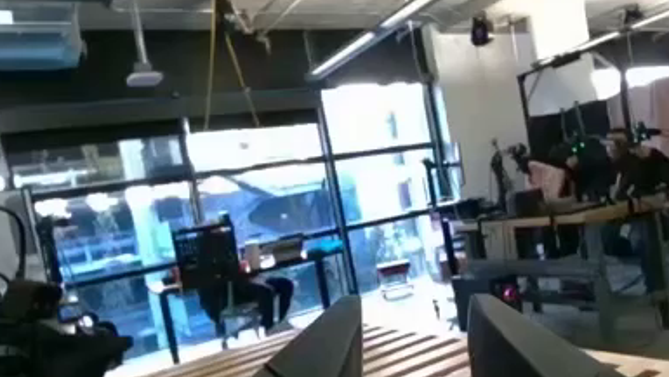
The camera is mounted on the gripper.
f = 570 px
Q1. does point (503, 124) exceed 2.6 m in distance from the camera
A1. yep

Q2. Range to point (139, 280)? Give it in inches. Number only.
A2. 159.7

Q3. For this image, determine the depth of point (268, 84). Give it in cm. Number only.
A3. 473.2

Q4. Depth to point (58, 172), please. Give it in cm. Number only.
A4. 413.3

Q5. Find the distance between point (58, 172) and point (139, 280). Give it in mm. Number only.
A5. 952

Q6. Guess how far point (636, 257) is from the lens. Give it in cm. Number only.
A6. 306.5

